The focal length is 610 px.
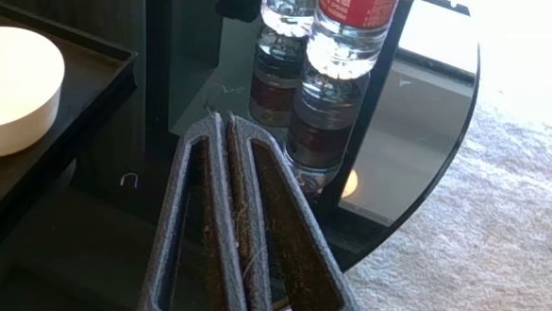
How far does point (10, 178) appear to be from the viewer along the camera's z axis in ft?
1.42

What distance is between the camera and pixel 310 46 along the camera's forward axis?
57.4cm

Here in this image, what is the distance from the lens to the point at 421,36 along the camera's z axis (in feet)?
2.12

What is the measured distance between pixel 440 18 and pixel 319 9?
0.18 metres

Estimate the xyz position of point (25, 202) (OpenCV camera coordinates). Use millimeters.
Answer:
(-186, 35, 428)

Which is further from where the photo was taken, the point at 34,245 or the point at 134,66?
the point at 134,66

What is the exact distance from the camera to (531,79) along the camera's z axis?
1349 millimetres

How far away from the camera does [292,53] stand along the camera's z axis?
0.59 metres

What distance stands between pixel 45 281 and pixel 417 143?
0.32m

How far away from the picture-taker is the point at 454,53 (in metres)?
0.63

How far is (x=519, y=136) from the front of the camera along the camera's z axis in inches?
48.39

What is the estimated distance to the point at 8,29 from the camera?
0.48m

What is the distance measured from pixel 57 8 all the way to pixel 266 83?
0.23m

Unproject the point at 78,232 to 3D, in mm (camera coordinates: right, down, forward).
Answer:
(-142, 55, 420)

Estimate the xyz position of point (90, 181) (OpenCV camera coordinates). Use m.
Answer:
(-0.143, 0.021, 0.450)

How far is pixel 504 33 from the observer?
4.777 feet

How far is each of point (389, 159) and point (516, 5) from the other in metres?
1.17

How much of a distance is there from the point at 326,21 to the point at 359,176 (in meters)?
0.14

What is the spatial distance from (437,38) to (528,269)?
534 mm
